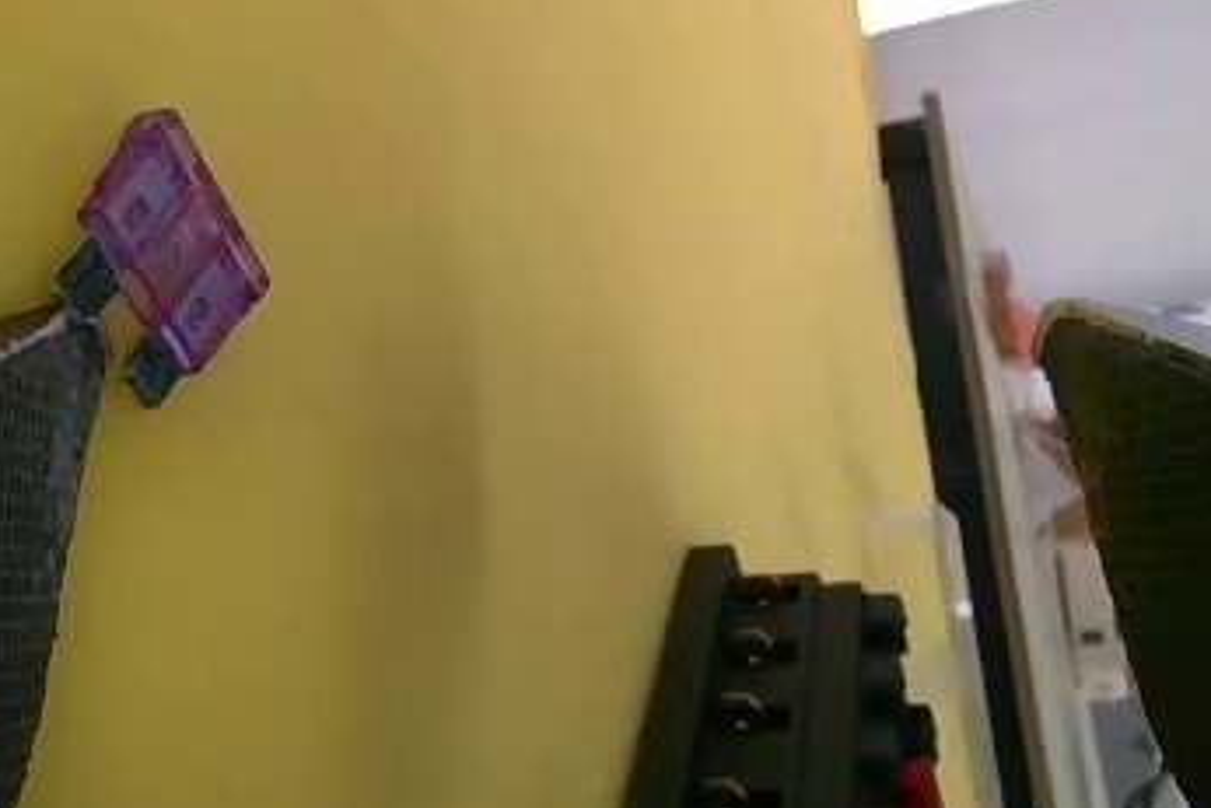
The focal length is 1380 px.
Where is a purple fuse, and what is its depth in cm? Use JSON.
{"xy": [180, 246], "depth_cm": 10.9}
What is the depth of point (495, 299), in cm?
17.6
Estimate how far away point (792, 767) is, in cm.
18.8
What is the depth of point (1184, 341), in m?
0.083
